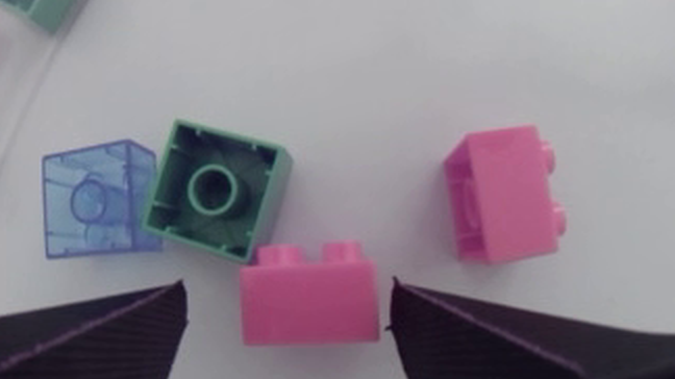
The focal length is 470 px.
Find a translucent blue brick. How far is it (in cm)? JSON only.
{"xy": [101, 200], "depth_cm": 12.6}
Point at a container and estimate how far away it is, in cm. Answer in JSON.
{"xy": [32, 98], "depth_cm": 16.0}
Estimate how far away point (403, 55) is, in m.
0.142
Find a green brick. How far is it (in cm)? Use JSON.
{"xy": [217, 192], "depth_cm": 12.9}
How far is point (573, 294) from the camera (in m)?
0.122
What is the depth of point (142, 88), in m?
0.153
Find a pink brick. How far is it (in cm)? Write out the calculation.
Position in the image: (317, 278)
Edges: (239, 296), (377, 291)
Span in the image = sqrt((377 - 239)^2 + (296 - 291)^2) = 138 px
Actual span: about 3.1 cm
Depth = focal length * actual span / span in the image = 470 * 3.1 / 138 = 10.6 cm
